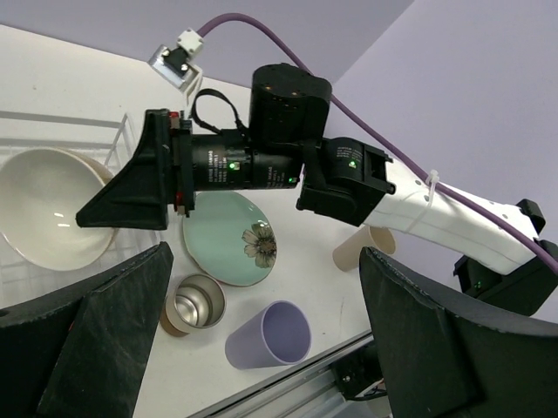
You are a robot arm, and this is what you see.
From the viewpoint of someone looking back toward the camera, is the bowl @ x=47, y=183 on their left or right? Right
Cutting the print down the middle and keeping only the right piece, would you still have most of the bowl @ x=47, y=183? No
